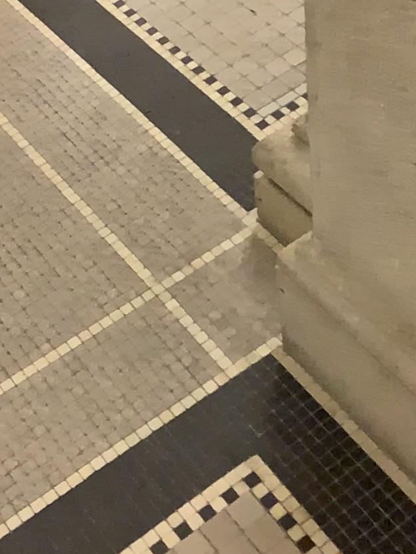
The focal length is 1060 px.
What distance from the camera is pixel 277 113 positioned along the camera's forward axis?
1909 mm

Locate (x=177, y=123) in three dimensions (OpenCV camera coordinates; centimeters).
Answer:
(-6, -28, 194)

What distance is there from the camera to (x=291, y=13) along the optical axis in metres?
2.08

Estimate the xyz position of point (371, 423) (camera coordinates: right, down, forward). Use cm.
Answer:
(22, 20, 146)

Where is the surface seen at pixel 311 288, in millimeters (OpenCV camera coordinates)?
(138, 15, 1423)

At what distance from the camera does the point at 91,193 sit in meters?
1.86

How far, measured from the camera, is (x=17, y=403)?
160cm

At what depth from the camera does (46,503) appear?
4.92 feet

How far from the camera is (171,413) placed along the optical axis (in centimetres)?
157

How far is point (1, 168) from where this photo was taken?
192cm

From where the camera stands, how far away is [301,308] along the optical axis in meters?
1.50

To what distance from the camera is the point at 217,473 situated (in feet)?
4.93
